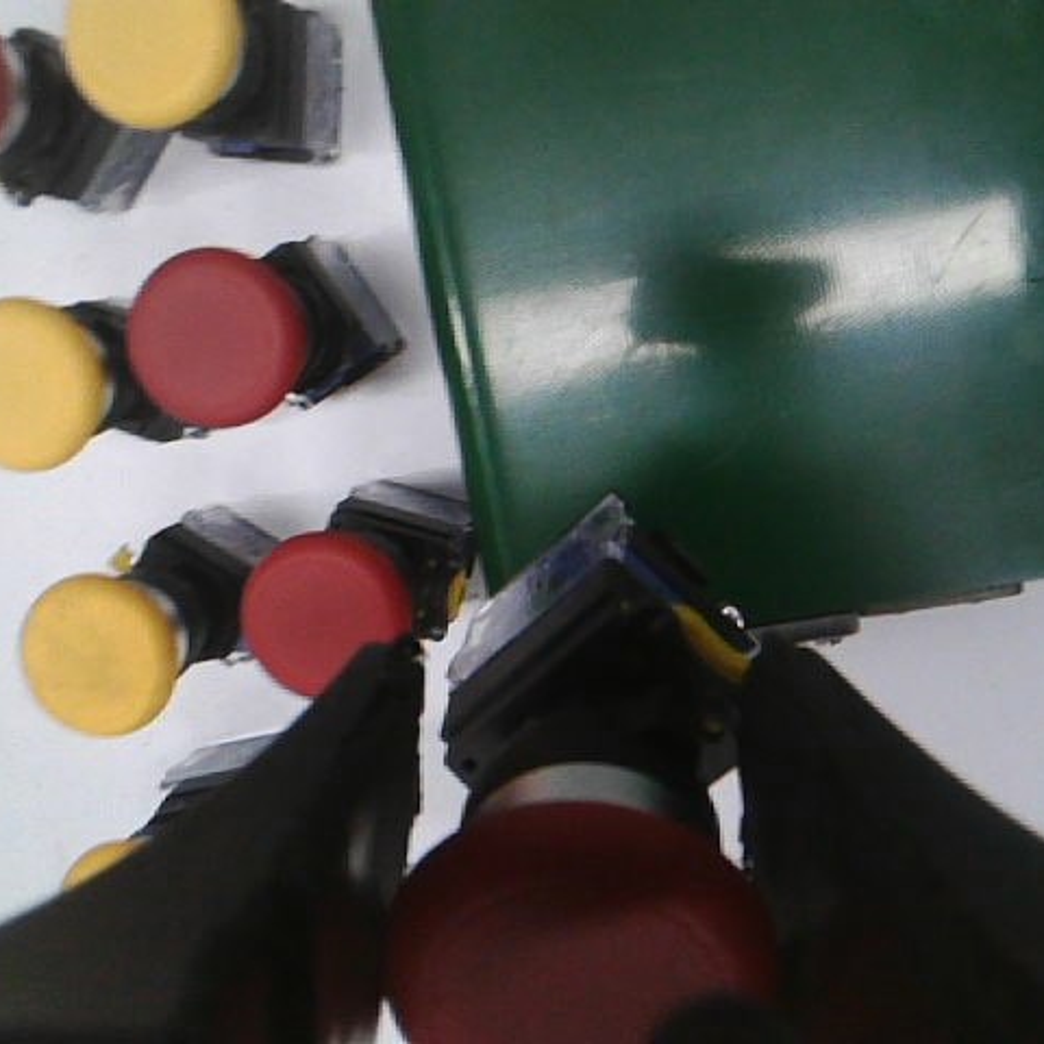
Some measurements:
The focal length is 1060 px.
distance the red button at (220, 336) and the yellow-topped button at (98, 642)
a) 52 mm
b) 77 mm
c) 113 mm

b

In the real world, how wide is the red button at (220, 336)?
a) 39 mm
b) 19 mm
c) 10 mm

a

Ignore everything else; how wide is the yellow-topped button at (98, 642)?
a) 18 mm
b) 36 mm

b

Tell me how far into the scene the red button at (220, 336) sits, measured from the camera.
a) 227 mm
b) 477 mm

a

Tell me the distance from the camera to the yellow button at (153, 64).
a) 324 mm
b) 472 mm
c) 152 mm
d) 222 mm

d

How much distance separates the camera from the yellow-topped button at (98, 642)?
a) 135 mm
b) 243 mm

b

